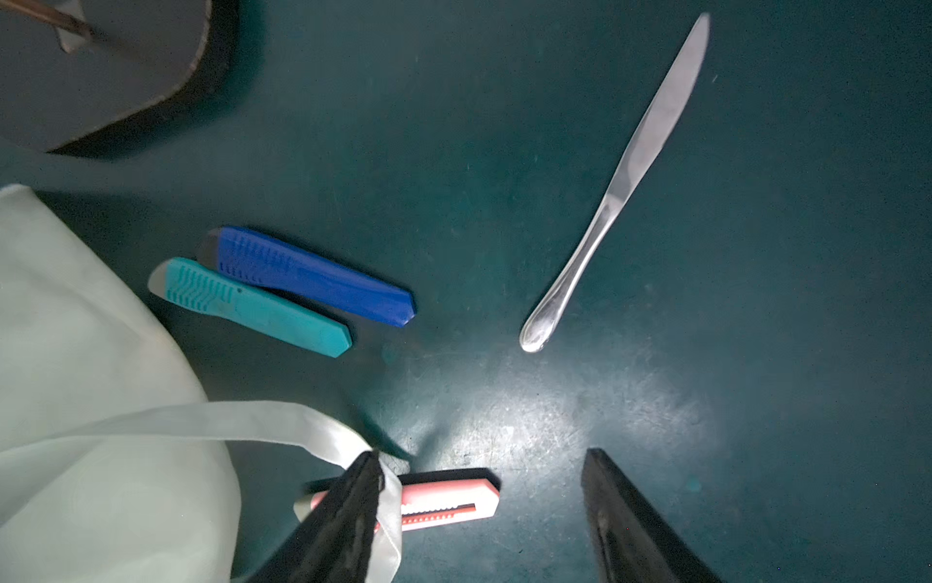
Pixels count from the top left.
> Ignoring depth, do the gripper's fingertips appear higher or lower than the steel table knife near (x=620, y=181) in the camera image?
In the camera image, the gripper's fingertips appear lower than the steel table knife near (x=620, y=181).
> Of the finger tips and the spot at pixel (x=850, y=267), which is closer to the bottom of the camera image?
The finger tips are nearer the bottom of the camera image than the spot at pixel (x=850, y=267).
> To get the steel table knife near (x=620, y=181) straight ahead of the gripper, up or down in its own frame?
It's up in the gripper's frame.
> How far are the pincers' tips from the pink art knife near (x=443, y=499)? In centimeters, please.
Distance is 16.9 centimeters.
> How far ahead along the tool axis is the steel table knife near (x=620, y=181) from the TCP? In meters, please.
Roughly 0.132 meters.
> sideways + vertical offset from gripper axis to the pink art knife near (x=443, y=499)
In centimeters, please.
Shift 2.3 centimeters to the left and 14.4 centimeters down.
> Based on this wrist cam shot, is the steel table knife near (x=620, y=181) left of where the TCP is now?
no
